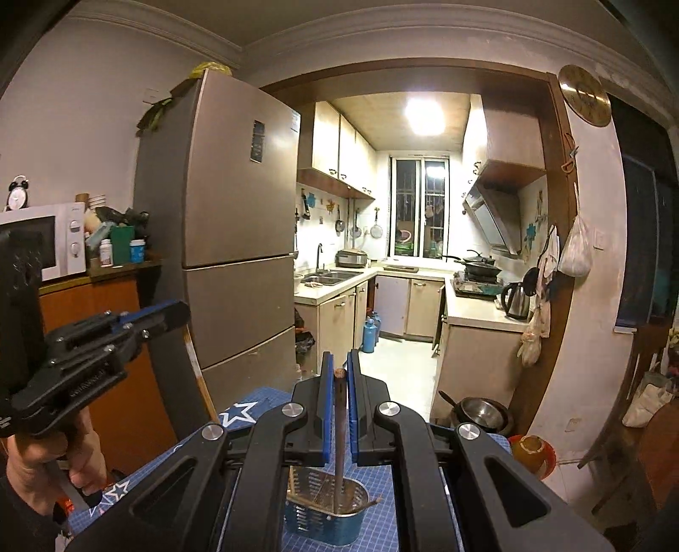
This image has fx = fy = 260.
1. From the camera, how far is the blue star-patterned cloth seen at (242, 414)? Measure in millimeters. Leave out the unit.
639
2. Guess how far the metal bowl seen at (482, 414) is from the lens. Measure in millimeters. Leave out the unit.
1222
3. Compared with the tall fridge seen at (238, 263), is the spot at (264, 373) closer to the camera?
no
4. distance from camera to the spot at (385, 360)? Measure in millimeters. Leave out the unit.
2495
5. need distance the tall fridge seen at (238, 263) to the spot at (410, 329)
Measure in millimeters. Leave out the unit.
2428
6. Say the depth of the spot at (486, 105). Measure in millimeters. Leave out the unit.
1014
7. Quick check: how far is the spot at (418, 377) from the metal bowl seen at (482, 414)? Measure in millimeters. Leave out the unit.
945
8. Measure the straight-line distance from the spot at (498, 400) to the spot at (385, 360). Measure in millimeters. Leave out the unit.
1307
